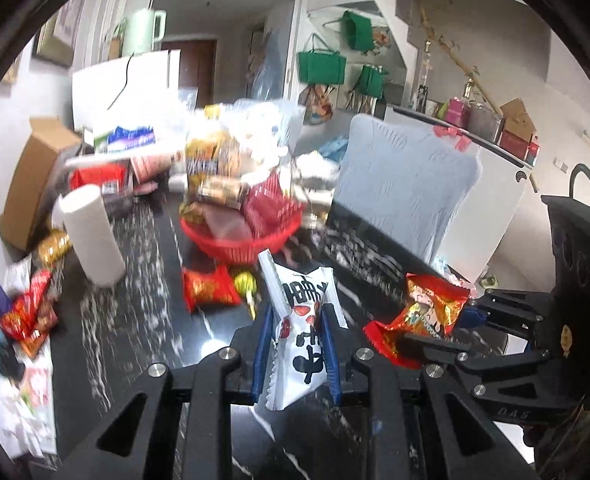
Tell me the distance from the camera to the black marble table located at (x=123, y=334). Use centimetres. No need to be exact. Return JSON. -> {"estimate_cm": 20}
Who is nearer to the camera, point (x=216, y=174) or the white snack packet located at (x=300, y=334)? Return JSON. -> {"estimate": "white snack packet located at (x=300, y=334)"}
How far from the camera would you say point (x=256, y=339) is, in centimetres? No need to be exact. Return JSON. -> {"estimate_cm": 9}
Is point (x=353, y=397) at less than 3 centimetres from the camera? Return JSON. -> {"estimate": false}
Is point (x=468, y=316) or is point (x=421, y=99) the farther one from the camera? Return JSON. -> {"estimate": "point (x=421, y=99)"}
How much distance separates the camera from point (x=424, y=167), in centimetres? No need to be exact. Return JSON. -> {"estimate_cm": 58}
